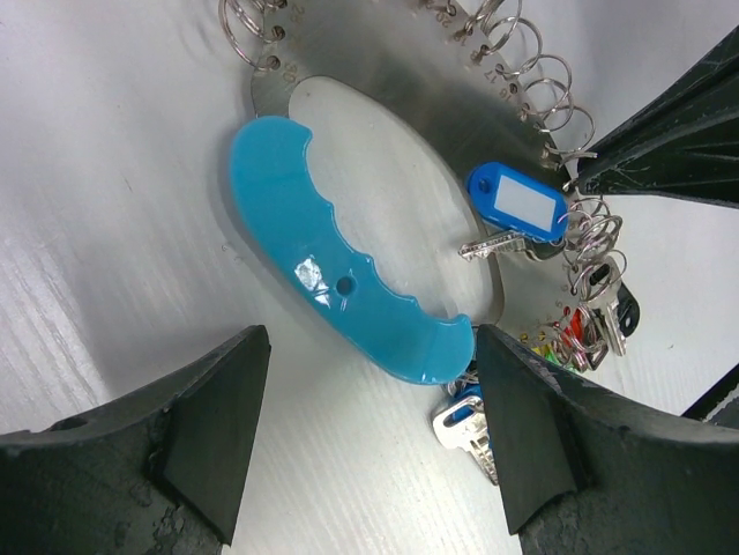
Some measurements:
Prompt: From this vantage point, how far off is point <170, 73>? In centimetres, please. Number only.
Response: 13.3

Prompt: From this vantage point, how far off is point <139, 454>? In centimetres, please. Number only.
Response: 6.8

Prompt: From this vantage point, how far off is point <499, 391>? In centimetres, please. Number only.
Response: 11.9

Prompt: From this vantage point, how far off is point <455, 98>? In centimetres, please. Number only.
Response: 17.4

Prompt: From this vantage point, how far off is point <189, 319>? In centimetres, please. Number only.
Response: 14.2

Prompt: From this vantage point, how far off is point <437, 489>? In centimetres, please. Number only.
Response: 18.9

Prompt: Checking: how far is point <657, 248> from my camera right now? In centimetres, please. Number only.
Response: 23.5

